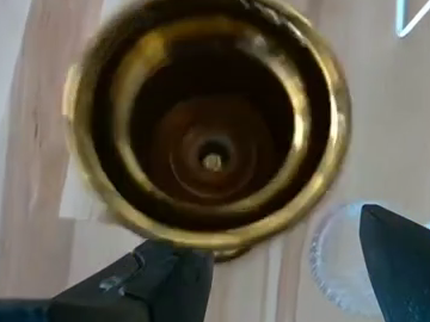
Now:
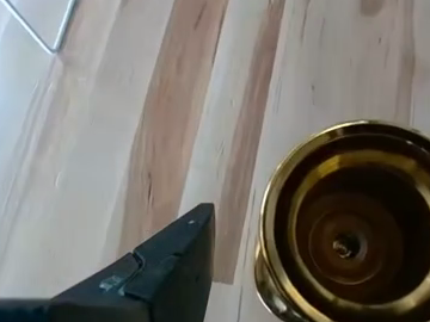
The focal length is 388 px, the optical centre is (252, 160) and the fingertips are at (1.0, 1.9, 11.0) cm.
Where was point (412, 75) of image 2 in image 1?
[320, 6]
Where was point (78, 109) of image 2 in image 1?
out of view
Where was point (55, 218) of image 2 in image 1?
out of view
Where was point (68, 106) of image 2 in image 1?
out of view
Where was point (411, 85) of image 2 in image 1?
[319, 17]
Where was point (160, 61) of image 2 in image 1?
out of view
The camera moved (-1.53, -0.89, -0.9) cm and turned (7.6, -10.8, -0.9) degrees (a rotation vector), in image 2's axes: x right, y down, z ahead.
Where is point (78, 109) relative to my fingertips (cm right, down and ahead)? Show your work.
In image 1: out of view, so can't triangulate
Depth by eye ≈ 29.1 cm
Right of the camera = (x − centre x) × depth / focal length = (78 − 252) × 29.1 / 388 = -13.1 cm
Down from the camera = (y − centre y) × depth / focal length = (109 − 160) × 29.1 / 388 = -3.8 cm
From the fingertips = (right, down, depth) − fingertips = (-13.1, -3.8, 29.1) − (1.0, 1.9, 11.0) = (-14.1, -5.7, 18.1) cm
Between the fingers? no
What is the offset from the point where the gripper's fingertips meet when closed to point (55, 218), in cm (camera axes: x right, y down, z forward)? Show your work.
In image 1: out of view, so can't triangulate
Depth by eye ≈ 26.5 cm
Right of the camera = (x − centre x) × depth / focal length = (55 − 252) × 26.5 / 388 = -13.5 cm
Down from the camera = (y − centre y) × depth / focal length = (218 − 160) × 26.5 / 388 = 4.0 cm
From the fingertips = (right, down, depth) − fingertips = (-13.5, 4.0, 26.5) − (1.0, 1.9, 11.0) = (-14.5, 2.1, 15.5) cm
Between the fingers? no
